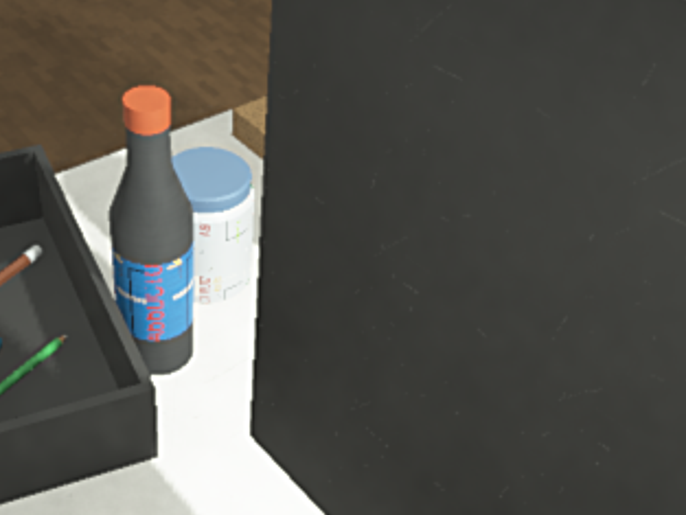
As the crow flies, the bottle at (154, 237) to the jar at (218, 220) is 4.0 in.
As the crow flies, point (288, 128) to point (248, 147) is 22.6 in.
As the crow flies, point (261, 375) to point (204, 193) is 9.9 in.
